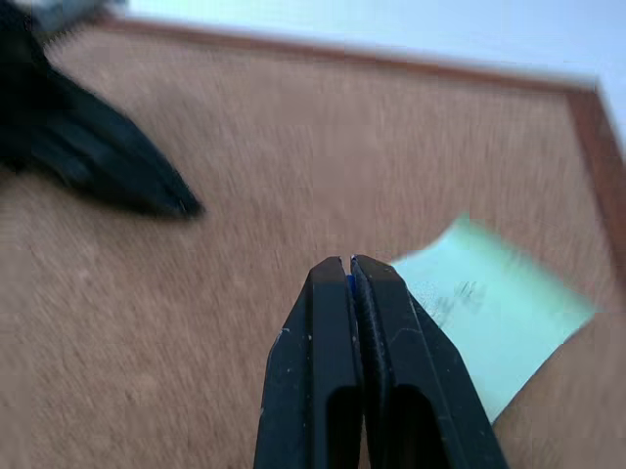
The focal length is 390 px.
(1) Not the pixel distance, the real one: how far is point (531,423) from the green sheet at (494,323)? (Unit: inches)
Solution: about 1.2 inches
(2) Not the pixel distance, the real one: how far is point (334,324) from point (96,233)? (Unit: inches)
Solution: about 4.5 inches
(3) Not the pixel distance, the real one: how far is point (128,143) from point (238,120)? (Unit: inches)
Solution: about 2.5 inches
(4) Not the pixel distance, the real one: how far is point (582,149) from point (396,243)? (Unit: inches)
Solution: about 4.4 inches
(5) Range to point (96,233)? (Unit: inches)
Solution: about 5.7 inches
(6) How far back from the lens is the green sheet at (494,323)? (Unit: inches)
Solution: about 4.9 inches
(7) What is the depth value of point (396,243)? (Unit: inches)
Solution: about 5.7 inches
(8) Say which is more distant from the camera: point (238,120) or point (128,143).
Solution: point (238,120)
